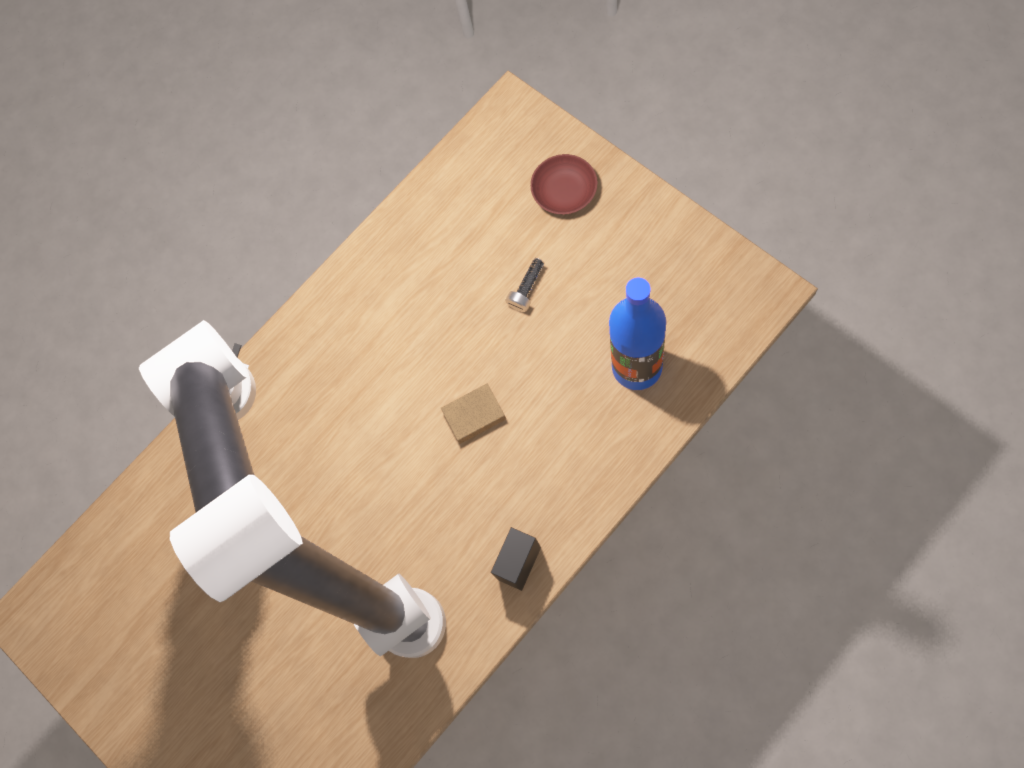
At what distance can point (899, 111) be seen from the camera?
2.517 meters

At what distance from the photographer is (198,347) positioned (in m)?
1.029

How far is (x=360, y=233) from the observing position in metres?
1.669

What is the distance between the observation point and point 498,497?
1.513 m

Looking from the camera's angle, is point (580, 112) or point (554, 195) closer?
point (554, 195)

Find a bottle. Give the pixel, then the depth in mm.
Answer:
(637,337), 1346 mm

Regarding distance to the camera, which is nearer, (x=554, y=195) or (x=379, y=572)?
(x=379, y=572)

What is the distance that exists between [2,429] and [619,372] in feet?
5.756

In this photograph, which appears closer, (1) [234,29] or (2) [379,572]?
(2) [379,572]

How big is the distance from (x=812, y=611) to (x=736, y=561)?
7.35 inches

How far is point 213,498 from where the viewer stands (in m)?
0.857

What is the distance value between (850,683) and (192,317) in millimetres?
1748

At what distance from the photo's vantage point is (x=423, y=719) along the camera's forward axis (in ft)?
4.693

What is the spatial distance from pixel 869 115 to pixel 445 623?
69.00 inches

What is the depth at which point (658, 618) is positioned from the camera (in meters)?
2.220

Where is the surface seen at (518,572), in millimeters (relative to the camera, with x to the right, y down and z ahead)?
(9, 254, 1387)

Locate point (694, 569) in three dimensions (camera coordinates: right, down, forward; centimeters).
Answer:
(39.8, 40.5, 224.3)

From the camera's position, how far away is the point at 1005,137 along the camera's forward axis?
246.5 cm
